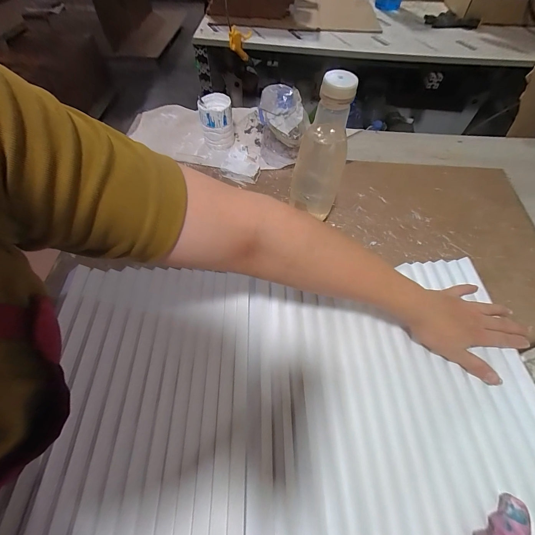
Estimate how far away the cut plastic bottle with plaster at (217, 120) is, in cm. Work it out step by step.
Edge pixels: (213, 92), (219, 149)
Physical size ≈ 12.2 cm
Size in pixels = √((219 - 213)² + (149 - 92)²) = 57 px
Focal length ≈ 270 px
Depth = focal length × physical size / size in pixels = 270 × 12.2 / 57 = 57.8 cm
